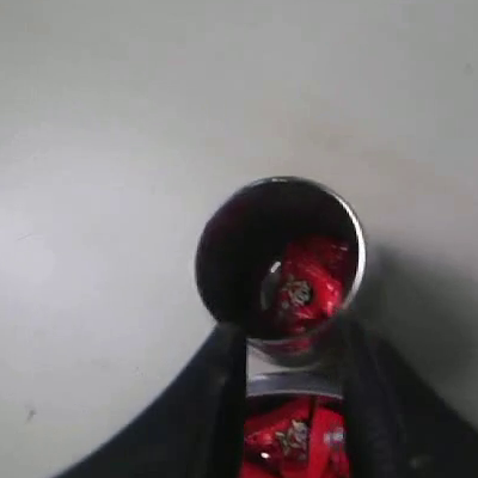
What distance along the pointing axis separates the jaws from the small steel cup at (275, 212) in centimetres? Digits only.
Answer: 13.0
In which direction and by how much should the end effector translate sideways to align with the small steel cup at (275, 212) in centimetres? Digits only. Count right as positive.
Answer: -0.8
